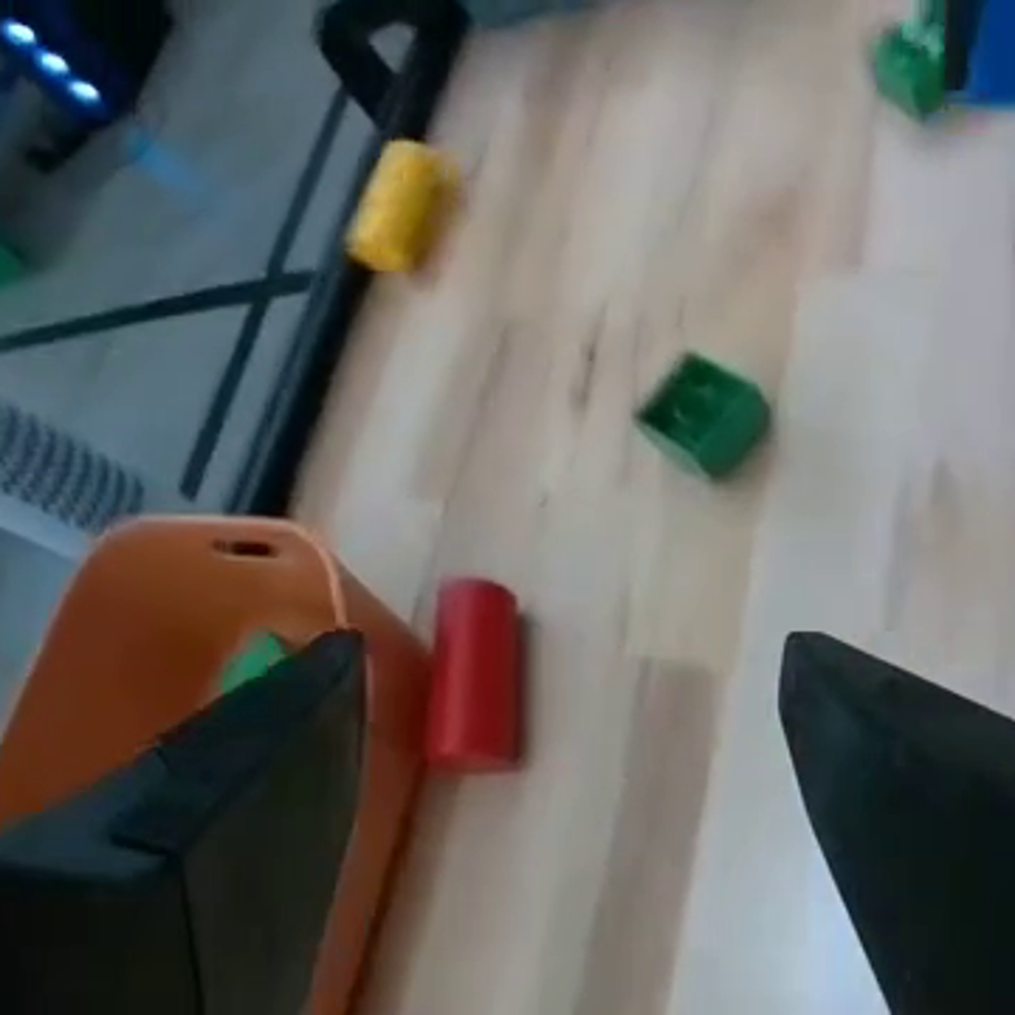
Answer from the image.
Prompt: For a person standing where the camera is and facing the same way, which hand, left or right, is farther from the green block at column 703, row 415?
(A) right
(B) left
Response: B

Prompt: Sweeping the gripper from the image's right edge toward its left edge, which object does it meet first, the red block at column 472, row 672 or the green block at column 703, row 415?
(A) the green block
(B) the red block
Response: A

Prompt: If the image is covered over from the top downward, is the red block at column 472, row 672 hidden before the green block at column 703, row 415?
(A) no
(B) yes
Response: A

